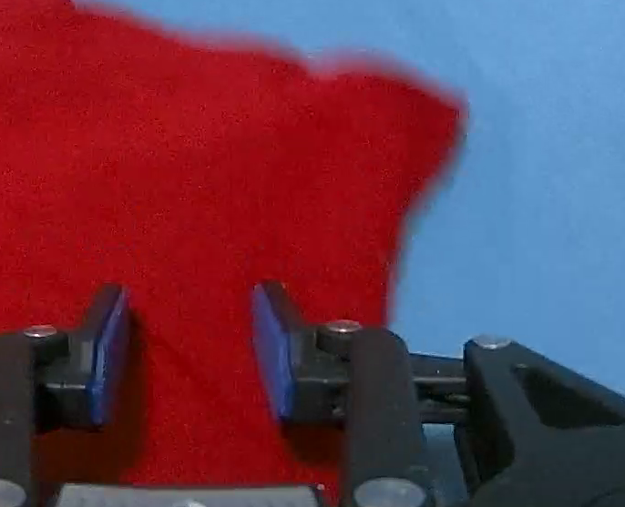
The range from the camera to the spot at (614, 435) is 7.4cm.
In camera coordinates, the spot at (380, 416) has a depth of 8.2cm.
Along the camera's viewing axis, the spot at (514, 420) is 8.0cm out.
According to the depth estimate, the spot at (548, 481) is 6.7cm from the camera.
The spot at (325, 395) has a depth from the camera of 10.5cm.
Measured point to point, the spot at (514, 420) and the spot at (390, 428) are 1.5cm apart.
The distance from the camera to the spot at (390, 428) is 7.9cm.
